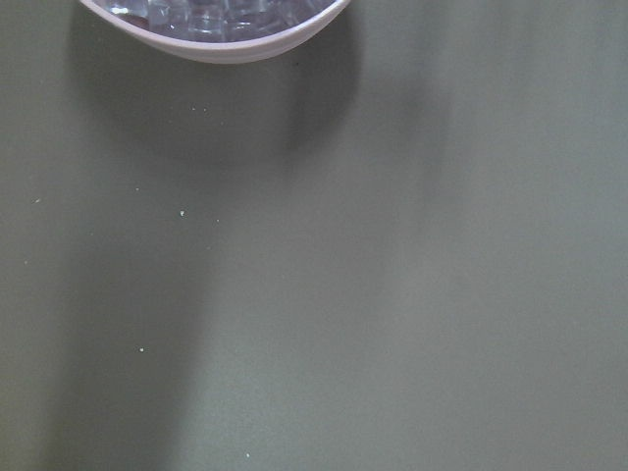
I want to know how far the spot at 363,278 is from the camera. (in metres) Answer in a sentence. From where the picture was taken, the spot at 363,278 is about 0.324 m away.
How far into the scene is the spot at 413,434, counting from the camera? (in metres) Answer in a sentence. The scene depth at the spot at 413,434 is 0.325 m.
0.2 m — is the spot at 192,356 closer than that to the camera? No.
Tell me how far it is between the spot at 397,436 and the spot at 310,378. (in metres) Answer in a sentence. The estimated distance from the spot at 310,378 to the spot at 397,436 is 0.076 m.
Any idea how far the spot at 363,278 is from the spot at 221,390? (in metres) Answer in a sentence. The distance separating the spot at 363,278 and the spot at 221,390 is roughly 0.127 m.
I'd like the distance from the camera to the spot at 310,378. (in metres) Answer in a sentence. Relative to the camera, the spot at 310,378 sits at a depth of 0.321 m.
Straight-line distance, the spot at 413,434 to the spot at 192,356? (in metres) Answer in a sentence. The distance separating the spot at 413,434 and the spot at 192,356 is roughly 0.167 m.
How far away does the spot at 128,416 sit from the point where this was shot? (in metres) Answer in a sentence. In camera coordinates, the spot at 128,416 has a depth of 0.313 m.
